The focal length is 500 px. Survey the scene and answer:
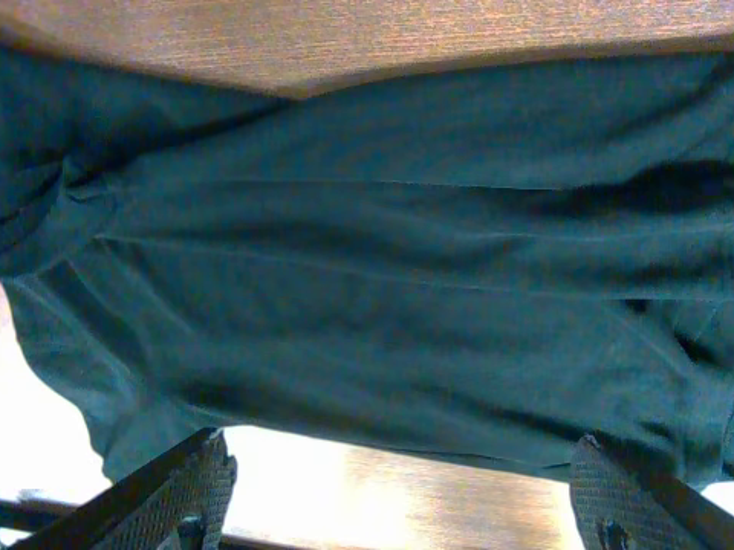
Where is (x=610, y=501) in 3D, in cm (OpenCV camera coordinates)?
(3.9, 3.7, 7.7)

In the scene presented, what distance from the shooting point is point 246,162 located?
1.065 ft

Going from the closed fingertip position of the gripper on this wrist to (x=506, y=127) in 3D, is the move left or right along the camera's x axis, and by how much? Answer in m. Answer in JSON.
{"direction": "right", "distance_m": 0.073}

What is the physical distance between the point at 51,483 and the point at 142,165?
39.5cm

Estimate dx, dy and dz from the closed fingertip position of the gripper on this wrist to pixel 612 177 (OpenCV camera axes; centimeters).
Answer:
(12.9, -8.8, 16.8)

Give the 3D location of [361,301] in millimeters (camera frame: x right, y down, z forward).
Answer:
(-3, 19, 349)

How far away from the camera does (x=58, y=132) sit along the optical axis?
0.364 metres

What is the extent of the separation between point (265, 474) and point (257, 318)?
158mm

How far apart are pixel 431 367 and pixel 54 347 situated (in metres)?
0.334

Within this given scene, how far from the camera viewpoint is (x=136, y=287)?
1.322 ft

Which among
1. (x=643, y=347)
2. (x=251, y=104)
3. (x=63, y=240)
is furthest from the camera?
(x=63, y=240)

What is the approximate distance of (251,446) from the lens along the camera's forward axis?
0.439 metres

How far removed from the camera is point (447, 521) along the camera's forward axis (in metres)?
0.405

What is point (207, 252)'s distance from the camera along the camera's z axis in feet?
1.211

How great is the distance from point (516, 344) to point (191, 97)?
270mm

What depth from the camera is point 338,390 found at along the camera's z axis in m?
0.384

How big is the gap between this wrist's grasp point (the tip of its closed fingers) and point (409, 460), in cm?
32.2

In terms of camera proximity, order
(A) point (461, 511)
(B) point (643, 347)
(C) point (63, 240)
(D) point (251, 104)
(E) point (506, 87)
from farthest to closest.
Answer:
1. (A) point (461, 511)
2. (C) point (63, 240)
3. (D) point (251, 104)
4. (B) point (643, 347)
5. (E) point (506, 87)

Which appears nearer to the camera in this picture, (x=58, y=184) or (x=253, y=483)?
(x=58, y=184)

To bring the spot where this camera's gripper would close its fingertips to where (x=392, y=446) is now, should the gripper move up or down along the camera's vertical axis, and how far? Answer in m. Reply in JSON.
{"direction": "down", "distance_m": 0.099}

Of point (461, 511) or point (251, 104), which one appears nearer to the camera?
point (251, 104)

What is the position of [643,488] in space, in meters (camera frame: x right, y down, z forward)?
(0.039, 0.030, 0.068)

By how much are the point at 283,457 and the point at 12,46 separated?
372 millimetres

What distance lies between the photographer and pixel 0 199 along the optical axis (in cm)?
35.9

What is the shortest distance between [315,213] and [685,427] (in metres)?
0.281

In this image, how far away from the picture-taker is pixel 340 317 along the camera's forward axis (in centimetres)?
35.9
